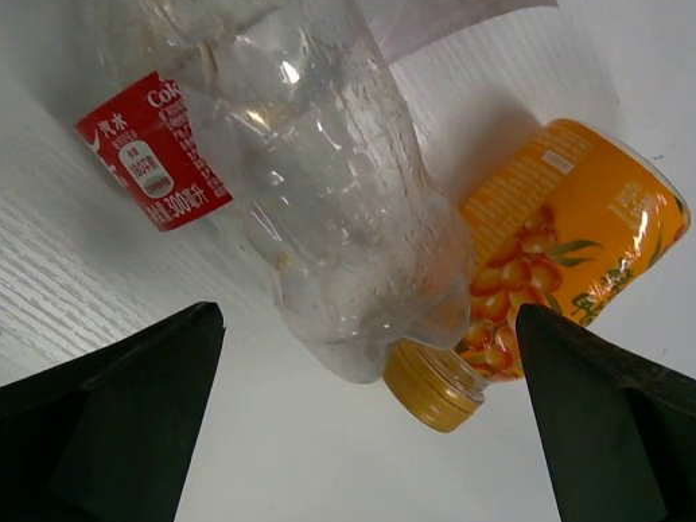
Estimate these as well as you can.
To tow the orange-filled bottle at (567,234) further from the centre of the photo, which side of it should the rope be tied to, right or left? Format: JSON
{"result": "right"}
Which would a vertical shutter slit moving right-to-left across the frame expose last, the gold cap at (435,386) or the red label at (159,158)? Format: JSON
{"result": "the red label"}
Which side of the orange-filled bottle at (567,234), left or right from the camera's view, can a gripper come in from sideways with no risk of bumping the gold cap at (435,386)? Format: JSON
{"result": "right"}
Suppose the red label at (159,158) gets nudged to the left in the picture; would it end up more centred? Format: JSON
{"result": "no"}
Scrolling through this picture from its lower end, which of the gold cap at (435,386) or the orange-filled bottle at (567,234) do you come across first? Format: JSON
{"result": "the gold cap"}
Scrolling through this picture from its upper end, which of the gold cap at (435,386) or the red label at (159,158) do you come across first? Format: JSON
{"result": "the red label"}
